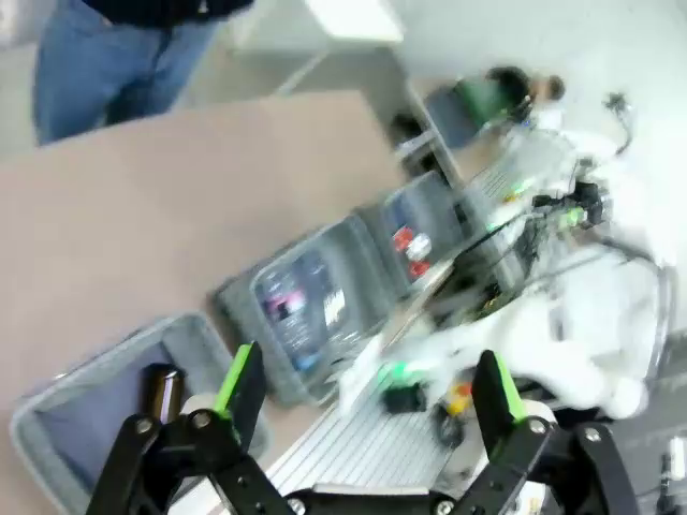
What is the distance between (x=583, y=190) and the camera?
2.069ft

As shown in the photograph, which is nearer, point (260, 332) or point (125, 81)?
point (260, 332)

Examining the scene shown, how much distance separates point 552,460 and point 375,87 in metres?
3.644

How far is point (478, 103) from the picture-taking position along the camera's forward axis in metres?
1.832

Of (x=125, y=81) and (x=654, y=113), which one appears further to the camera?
(x=654, y=113)

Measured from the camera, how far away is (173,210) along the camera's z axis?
1.889ft

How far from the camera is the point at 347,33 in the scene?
118.1 cm

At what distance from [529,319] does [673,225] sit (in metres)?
3.627

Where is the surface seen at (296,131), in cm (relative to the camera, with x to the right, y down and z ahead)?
(-10.4, -29.5, 83.4)

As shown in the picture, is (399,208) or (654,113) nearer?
(399,208)

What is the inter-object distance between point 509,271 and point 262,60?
6.682 ft

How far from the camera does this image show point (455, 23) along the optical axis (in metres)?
3.329

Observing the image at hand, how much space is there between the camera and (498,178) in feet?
7.670

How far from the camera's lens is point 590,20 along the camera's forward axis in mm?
2587

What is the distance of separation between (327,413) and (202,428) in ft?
2.044

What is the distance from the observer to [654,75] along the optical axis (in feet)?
8.079

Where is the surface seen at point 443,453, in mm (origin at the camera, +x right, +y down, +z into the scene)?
(318, 603, 1108)
